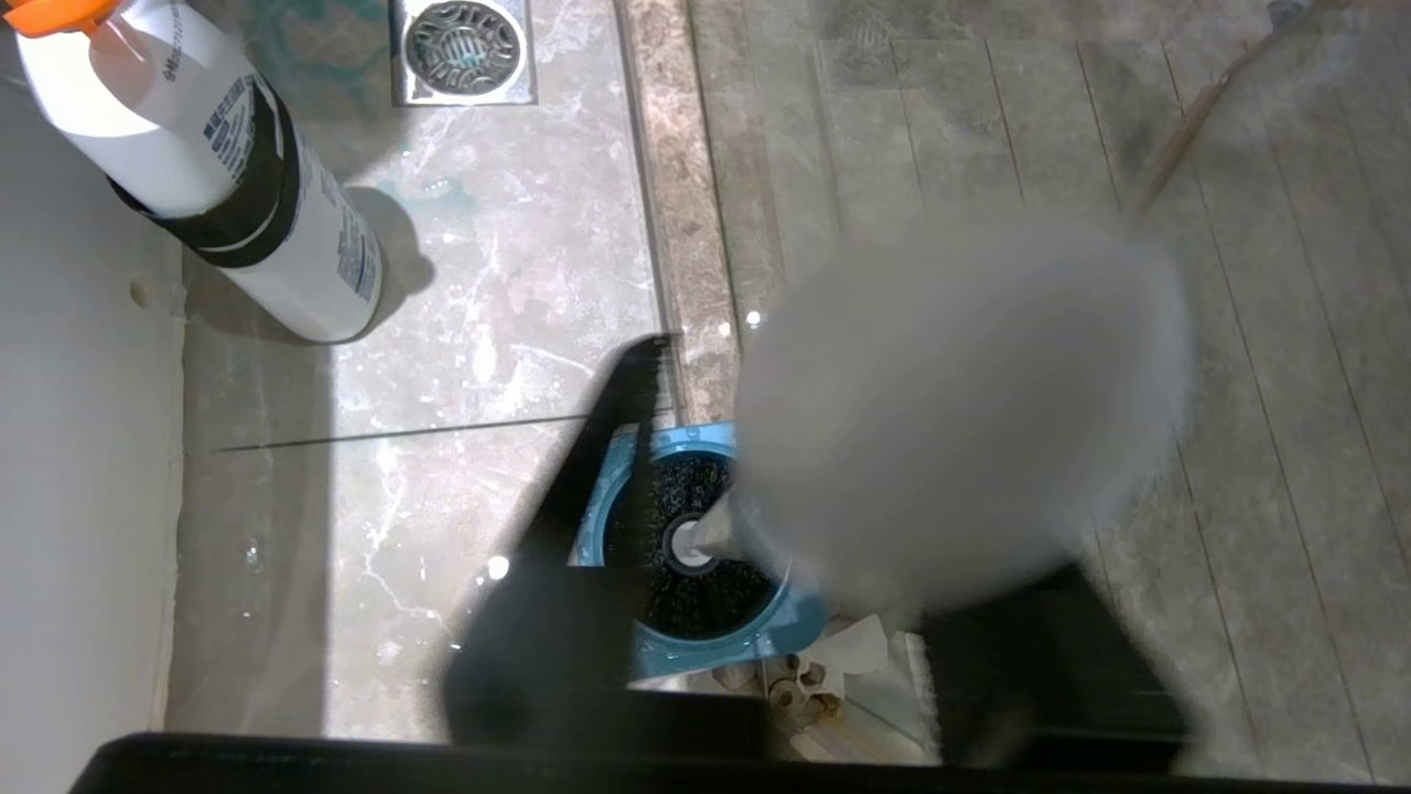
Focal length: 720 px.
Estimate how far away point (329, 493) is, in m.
0.439
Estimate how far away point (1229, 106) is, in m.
0.620
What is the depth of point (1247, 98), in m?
0.626
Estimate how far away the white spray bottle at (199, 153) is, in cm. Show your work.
True size ≈ 7.6 cm
Edges: (138, 211), (272, 86)
Apparent size = √((272 - 138)² + (211 - 86)²) = 183 px
Distance from the camera = focal length × true size / apparent size = 720 × 7.6 / 183 = 29.9 cm
